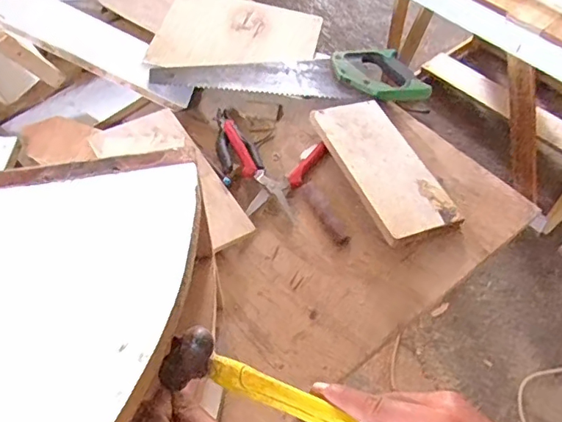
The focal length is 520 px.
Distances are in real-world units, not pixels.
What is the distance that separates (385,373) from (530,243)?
630 mm

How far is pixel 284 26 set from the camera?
920mm

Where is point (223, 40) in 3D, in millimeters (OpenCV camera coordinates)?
(-98, -292, 885)

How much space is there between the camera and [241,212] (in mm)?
677

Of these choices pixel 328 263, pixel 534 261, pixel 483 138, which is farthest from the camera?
pixel 483 138

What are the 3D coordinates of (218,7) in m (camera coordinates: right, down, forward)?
(-0.112, -0.364, 0.923)

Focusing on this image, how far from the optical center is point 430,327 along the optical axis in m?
1.379

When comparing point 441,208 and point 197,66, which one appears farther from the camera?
point 197,66

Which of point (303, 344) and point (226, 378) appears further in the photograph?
point (303, 344)

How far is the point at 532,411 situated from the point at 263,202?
99.1 cm

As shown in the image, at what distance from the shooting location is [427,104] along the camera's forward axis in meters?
1.800

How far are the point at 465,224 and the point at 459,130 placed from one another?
115.8cm

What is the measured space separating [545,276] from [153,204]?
4.729ft

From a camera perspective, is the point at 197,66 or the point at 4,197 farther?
the point at 197,66

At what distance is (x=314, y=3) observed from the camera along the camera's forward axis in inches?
90.62

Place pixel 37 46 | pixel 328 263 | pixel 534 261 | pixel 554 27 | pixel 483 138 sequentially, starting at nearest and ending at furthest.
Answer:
1. pixel 328 263
2. pixel 37 46
3. pixel 554 27
4. pixel 534 261
5. pixel 483 138

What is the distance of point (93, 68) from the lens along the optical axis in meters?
0.806

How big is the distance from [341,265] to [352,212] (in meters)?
0.075

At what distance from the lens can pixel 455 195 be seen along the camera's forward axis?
71.5 centimetres

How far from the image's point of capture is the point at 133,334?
1.004 ft

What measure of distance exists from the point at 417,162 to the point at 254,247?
265mm

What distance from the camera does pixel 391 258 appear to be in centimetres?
65.5

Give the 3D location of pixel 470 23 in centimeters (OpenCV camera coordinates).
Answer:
(48.8, -48.1, 132.6)
